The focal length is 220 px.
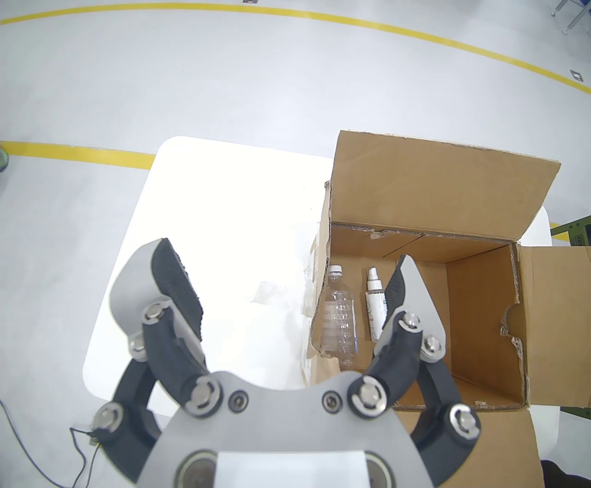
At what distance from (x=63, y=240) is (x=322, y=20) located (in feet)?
7.230

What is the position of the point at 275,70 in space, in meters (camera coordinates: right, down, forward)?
(-0.085, -1.138, 1.382)

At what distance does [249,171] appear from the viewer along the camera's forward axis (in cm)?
51.8

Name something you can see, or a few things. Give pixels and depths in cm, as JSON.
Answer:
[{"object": "spray bottle", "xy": [375, 300], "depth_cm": 40.9}]

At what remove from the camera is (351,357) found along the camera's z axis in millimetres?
385

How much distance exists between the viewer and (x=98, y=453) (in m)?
0.832

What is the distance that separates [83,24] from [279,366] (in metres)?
2.802

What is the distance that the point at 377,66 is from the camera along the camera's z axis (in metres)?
1.416

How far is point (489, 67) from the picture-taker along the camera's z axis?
1.470 meters

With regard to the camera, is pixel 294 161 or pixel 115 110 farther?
pixel 115 110

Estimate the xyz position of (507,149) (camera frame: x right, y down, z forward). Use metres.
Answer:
(1.384, -0.612, 1.285)

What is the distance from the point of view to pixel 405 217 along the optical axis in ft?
1.017

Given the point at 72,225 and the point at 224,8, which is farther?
the point at 224,8

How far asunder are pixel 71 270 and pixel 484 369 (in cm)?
157.0

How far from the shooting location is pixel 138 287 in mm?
78

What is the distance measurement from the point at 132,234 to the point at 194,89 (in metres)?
1.303

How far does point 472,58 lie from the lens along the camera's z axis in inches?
58.26

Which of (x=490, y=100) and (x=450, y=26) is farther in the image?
(x=450, y=26)
